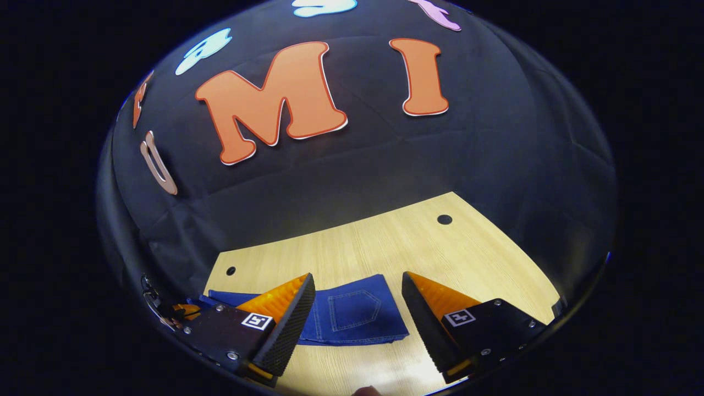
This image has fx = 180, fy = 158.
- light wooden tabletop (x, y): <396, 248>
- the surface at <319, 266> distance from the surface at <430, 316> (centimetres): 45.3
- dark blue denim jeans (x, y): <352, 313>
